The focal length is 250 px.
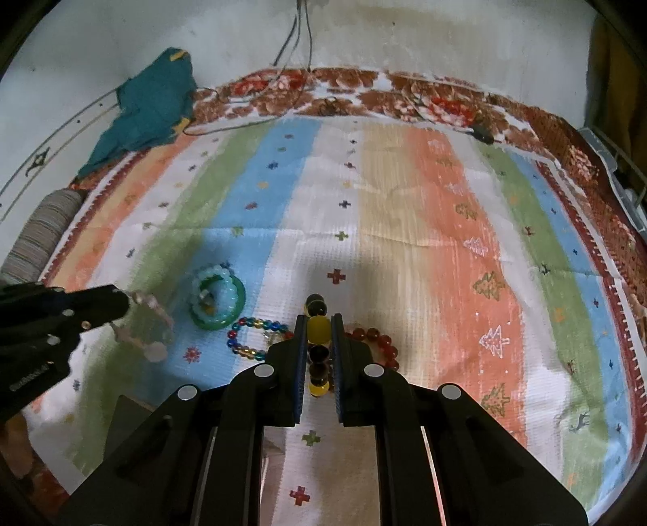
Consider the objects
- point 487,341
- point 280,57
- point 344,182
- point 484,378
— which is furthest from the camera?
point 280,57

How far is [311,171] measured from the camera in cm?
40.2

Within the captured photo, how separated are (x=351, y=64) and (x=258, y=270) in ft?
2.651

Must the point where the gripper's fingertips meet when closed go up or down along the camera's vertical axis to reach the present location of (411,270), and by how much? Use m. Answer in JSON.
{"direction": "up", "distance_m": 0.030}

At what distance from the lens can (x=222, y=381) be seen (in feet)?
0.699

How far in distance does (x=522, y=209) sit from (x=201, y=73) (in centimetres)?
116.2

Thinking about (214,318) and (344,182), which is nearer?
(214,318)

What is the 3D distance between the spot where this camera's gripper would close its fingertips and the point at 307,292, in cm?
13.8

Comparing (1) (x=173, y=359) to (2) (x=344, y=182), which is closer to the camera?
(1) (x=173, y=359)

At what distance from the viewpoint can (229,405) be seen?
2.37 inches

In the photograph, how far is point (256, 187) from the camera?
1.269 ft

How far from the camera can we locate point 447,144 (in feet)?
1.526

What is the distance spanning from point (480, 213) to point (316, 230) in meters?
0.257

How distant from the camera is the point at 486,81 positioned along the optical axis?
1.847 ft

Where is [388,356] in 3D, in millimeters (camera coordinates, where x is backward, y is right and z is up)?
(-214, 60, -85)

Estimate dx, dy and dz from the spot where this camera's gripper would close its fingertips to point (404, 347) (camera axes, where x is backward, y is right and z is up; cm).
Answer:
(-9.5, 7.8, -4.4)

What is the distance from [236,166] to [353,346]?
44.4 centimetres

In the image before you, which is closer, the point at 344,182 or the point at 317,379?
the point at 317,379

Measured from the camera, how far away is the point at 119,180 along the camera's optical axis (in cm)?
47.9

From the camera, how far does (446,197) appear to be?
351 millimetres

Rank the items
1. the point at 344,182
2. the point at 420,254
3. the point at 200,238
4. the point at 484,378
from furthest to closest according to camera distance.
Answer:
the point at 344,182 > the point at 200,238 > the point at 420,254 > the point at 484,378

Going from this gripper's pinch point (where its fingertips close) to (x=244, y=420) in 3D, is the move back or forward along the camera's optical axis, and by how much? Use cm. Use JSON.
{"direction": "back", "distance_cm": 7.4}

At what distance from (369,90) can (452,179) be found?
0.462 metres

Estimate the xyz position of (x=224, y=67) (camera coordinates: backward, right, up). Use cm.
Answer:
(-68.9, -38.5, 77.1)

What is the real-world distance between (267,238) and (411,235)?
18.5 centimetres

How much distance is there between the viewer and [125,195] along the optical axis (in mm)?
424

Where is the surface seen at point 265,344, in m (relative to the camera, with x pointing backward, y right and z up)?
(-0.235, -0.057, -0.079)
